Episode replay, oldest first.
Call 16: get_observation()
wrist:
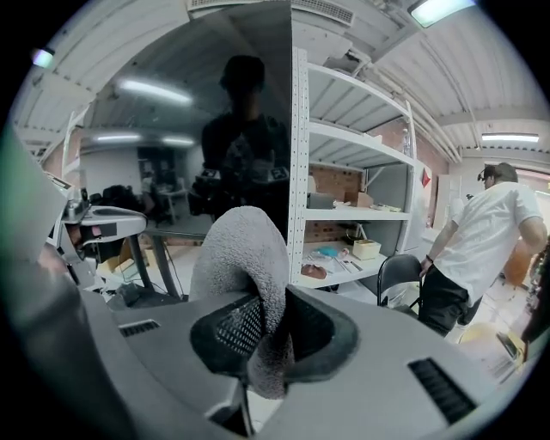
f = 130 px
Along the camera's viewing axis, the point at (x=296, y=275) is 27.9 inches out.
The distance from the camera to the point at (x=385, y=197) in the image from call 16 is 43.3 inches.
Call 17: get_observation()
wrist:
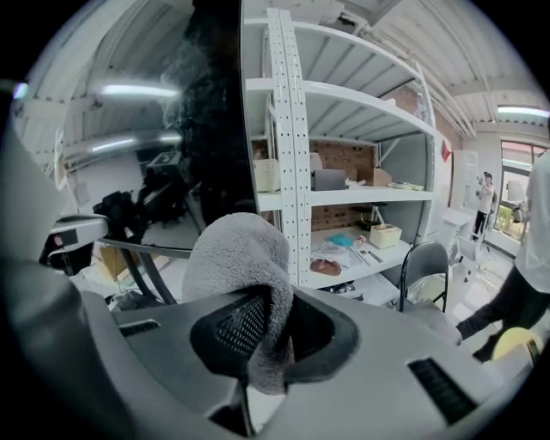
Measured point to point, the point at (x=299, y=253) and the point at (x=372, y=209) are 47.2 inches apart.
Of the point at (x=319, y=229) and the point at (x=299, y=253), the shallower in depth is the point at (x=299, y=253).
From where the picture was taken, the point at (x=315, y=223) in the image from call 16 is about 55.5 inches away.
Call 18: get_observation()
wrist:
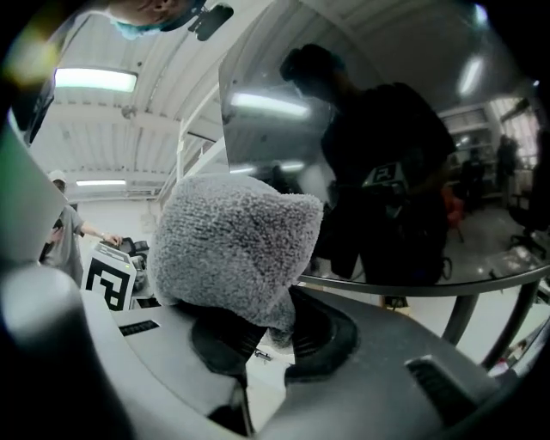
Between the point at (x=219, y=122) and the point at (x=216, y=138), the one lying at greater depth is the point at (x=216, y=138).
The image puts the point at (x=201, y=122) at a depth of 28.0 inches.
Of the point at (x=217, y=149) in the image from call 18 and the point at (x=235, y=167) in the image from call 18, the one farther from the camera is the point at (x=217, y=149) in the image from call 18.
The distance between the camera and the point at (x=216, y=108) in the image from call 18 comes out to 25.2 inches.
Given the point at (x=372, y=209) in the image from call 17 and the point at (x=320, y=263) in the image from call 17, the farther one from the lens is the point at (x=372, y=209) in the image from call 17.
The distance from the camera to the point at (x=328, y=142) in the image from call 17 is 39.9 inches.
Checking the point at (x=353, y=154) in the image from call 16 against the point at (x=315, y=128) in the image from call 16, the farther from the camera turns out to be the point at (x=353, y=154) in the image from call 16.
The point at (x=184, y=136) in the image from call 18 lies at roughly 29.5 inches from the camera.
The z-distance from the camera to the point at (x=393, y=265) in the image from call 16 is 25.8 inches.
